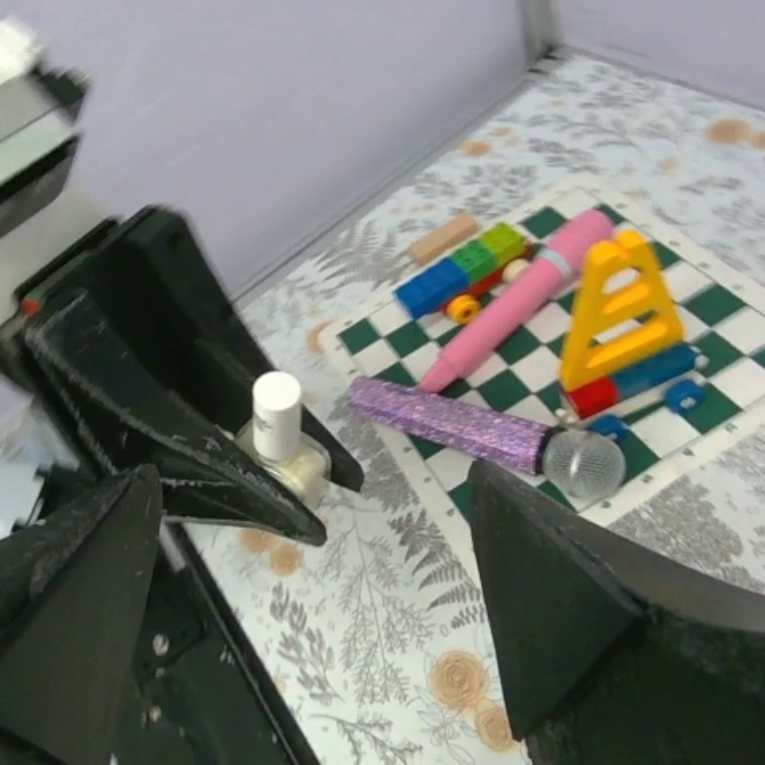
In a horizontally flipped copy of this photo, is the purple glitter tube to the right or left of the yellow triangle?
right
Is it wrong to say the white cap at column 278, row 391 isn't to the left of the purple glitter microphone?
yes
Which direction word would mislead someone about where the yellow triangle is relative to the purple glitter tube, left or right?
left
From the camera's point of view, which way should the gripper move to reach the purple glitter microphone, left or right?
right
